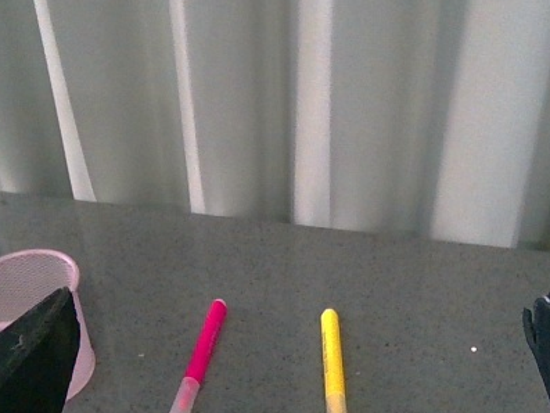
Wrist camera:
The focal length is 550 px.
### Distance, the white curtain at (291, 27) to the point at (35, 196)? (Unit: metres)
0.414 m.

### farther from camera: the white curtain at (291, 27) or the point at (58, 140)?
The point at (58, 140).

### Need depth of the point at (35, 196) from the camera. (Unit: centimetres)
73.2 cm.

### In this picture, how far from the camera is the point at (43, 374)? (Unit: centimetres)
8.6 cm.

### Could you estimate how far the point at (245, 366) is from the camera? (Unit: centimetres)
47.7 cm.

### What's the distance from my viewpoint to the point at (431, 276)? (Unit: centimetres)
58.6 cm.

